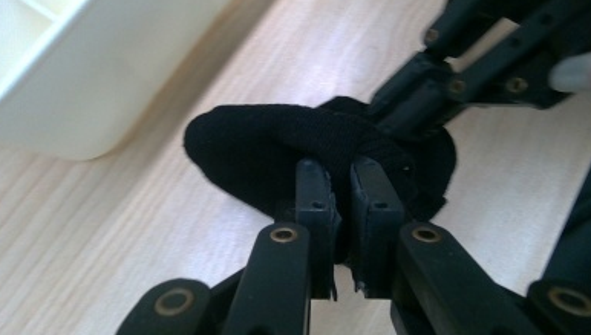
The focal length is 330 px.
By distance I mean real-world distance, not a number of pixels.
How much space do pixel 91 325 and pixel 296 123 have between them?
0.154m

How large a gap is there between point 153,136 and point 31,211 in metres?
0.075

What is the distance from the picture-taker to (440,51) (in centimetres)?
14.2

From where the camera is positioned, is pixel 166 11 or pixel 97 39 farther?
pixel 166 11

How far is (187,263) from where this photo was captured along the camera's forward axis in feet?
0.557

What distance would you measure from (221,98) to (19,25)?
128 millimetres

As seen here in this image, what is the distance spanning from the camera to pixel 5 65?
186mm

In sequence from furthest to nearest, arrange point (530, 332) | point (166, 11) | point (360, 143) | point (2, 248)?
point (2, 248), point (166, 11), point (360, 143), point (530, 332)

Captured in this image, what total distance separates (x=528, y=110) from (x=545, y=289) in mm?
159

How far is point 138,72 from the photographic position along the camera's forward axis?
0.531 ft

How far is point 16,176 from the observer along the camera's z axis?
0.183 meters

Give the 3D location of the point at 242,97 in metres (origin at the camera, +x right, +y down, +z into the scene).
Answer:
(-0.030, -0.040, 0.188)

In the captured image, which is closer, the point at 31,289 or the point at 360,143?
the point at 360,143

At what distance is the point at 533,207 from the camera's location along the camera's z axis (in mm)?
168

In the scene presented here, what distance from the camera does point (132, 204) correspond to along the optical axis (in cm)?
17.7

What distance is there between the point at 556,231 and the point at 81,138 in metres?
0.238

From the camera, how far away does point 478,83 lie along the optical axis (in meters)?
0.120

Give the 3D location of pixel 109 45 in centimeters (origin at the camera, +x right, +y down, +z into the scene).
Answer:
(-7.6, -5.0, 13.5)

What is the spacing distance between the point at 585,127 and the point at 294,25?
6.76 inches

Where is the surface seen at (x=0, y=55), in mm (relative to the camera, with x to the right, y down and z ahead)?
(-165, -63, 187)

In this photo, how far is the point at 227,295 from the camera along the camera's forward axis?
65mm

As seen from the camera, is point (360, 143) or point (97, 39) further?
point (97, 39)

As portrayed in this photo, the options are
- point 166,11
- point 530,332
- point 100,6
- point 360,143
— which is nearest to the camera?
point 530,332
